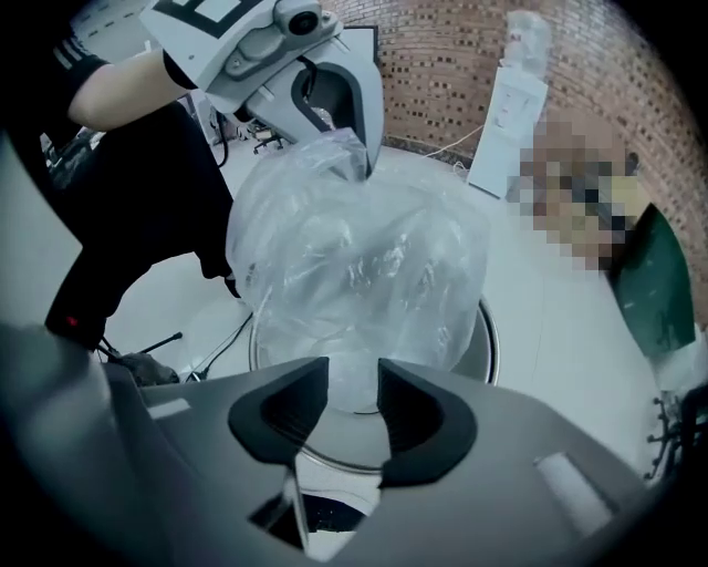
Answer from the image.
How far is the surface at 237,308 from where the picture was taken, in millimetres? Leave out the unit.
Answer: 484
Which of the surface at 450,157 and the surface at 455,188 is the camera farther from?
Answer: surface at 450,157
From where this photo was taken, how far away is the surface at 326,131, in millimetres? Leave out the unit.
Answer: 92
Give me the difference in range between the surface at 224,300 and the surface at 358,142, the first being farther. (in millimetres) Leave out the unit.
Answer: 401
